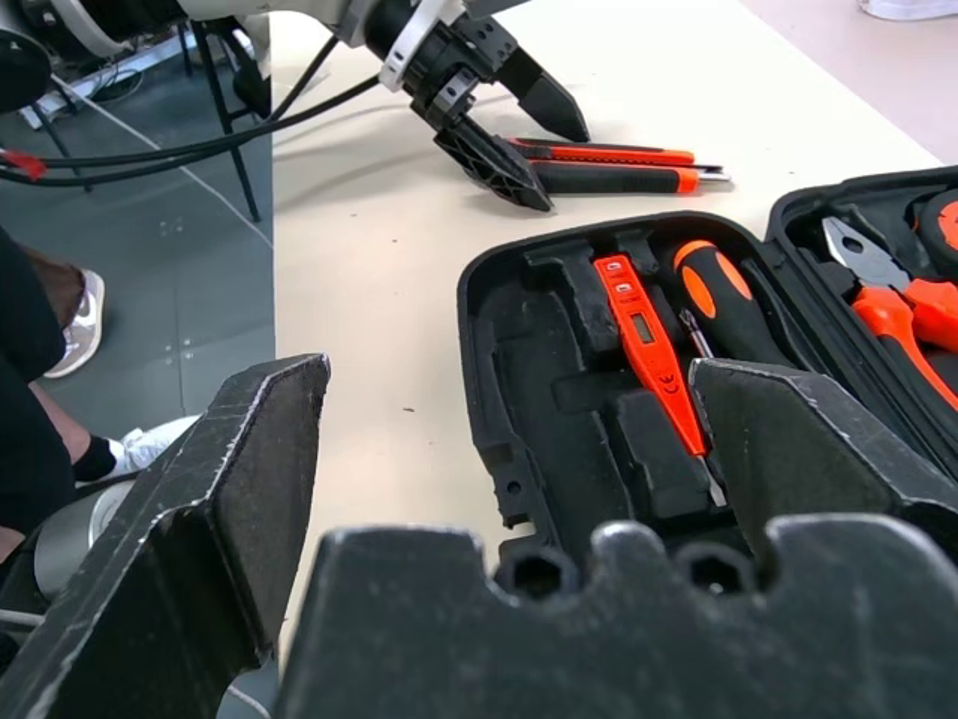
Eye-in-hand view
### Who's farther from the camera here, the orange-and-black utility knife located at (571, 168) or the case?
[a] the orange-and-black utility knife [b] the case
a

### What's the biggest dimension of the orange-and-black utility knife located at (571, 168)?
[a] 0.110 m [b] 0.070 m
a

### How far does the orange-and-black handle located at (726, 310) lie from the point of view of this shot?
[a] 0.148 m [b] 0.248 m [c] 0.417 m [d] 0.088 m
b

### How far from the case located at (580, 448) is the orange-and-black utility knife located at (571, 168)?
[a] 0.256 m [b] 0.121 m [c] 0.176 m
c

